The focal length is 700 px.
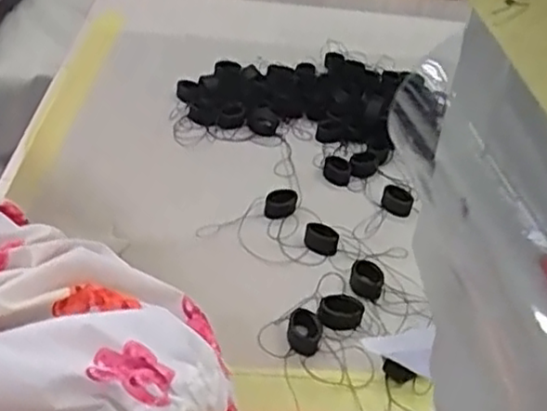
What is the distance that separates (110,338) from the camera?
219mm

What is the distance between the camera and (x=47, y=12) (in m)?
0.828

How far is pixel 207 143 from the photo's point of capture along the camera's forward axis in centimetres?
45.1

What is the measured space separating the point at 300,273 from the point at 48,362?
0.530 ft

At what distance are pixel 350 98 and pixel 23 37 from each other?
1.479 feet

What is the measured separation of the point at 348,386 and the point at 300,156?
0.186m

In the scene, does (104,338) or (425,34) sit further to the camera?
(425,34)

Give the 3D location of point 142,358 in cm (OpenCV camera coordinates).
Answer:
(-4.0, 4.7, 21.6)

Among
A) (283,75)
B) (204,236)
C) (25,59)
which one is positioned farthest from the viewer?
(25,59)

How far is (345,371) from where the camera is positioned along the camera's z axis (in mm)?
303

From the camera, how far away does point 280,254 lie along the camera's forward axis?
36.5 centimetres

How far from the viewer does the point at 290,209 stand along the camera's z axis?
1.294ft

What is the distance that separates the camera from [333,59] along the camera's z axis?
0.566 meters

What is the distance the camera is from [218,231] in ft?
1.224

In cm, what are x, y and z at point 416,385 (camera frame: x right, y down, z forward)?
(6.1, 7.7, 29.8)

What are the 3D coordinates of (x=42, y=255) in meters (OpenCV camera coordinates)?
(-0.078, 0.017, 0.238)

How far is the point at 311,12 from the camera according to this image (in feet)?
2.208

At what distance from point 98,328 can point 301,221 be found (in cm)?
18.1

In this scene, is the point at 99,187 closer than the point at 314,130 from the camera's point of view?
Yes

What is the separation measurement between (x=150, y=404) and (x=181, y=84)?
1.058 ft

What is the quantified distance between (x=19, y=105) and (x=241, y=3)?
23.3cm

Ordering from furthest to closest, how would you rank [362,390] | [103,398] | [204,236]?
[204,236], [362,390], [103,398]
